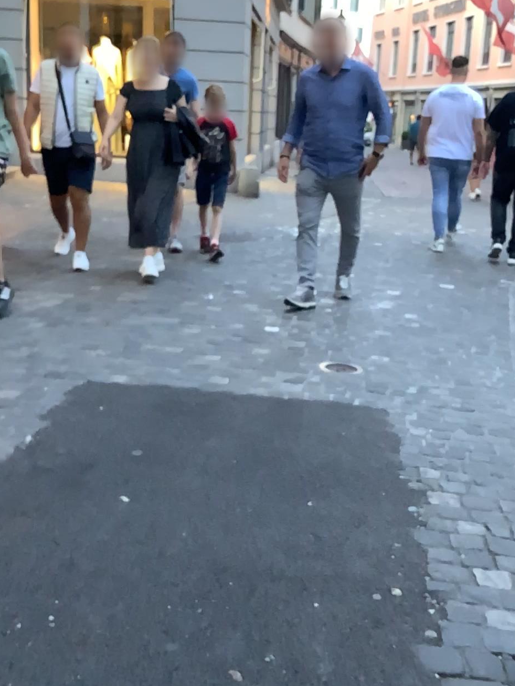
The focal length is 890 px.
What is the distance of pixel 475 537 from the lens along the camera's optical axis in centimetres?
259

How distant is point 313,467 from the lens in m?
3.02

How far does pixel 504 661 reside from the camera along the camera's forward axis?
200cm

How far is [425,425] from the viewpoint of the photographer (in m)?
3.50

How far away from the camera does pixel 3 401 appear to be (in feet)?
11.6

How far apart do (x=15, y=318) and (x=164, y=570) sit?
2.83 m

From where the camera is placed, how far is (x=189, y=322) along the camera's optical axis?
192 inches

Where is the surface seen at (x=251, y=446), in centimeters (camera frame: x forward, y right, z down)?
(317, -2, 37)

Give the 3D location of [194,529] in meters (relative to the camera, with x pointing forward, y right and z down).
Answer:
(2.52, -0.18, 0.53)

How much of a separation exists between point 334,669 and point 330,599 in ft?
0.94

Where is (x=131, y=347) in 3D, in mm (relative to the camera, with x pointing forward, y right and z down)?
(4351, -612, 21)

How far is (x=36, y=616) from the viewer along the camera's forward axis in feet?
6.74

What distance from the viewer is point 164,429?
3284mm

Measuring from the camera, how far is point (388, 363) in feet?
14.1
